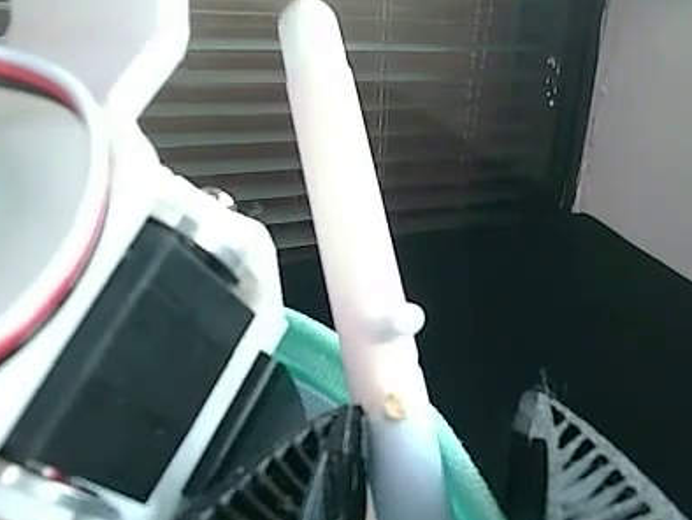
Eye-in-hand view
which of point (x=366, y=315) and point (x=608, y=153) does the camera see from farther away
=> point (x=608, y=153)
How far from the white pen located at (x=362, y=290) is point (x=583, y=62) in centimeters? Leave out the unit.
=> 69.5
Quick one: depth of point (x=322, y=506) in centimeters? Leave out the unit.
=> 11.2
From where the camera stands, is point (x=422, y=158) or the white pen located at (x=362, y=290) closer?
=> white pen located at (x=362, y=290)
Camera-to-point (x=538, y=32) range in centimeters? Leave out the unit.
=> 75.4
